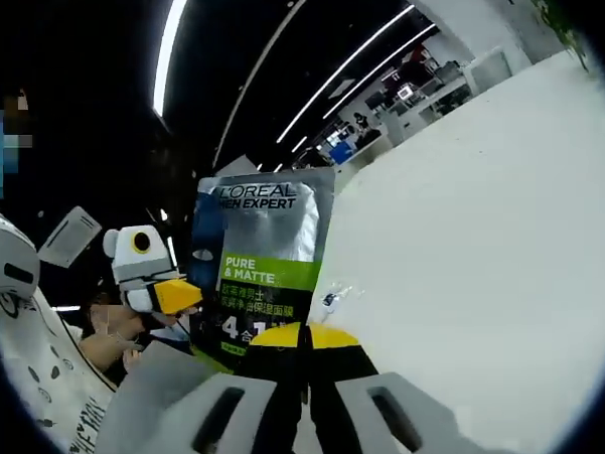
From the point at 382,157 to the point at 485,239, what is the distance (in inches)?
40.29

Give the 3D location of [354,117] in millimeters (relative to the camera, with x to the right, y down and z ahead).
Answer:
(1428, -3038, 5195)

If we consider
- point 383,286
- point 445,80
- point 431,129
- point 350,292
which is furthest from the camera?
point 445,80

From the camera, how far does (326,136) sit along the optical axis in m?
5.63

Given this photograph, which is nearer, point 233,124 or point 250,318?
point 250,318

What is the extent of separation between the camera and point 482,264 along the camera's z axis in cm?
15.4

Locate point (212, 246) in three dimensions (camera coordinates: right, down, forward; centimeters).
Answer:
(-6.9, 1.4, 15.3)

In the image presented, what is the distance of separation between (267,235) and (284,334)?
0.224 feet

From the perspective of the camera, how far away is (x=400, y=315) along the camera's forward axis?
0.649 feet

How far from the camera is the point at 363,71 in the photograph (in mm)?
4229

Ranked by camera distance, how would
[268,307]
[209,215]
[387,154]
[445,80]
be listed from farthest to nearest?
[445,80] → [387,154] → [209,215] → [268,307]

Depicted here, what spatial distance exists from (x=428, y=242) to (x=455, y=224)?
0.05m

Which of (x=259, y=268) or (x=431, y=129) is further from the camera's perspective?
(x=431, y=129)

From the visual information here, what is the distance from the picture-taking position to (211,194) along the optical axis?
0.544 feet

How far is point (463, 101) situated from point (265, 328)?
3564mm

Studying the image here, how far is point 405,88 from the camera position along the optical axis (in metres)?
3.55

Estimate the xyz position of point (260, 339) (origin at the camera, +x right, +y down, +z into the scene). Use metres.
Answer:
(-0.020, 0.051, 0.086)

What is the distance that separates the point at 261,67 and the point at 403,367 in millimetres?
3521

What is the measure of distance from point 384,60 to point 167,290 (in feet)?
18.98

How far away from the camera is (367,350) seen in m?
0.19

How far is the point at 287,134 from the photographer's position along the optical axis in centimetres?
549.3

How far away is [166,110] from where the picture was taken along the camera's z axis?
2137 millimetres

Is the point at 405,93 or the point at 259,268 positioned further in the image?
the point at 405,93
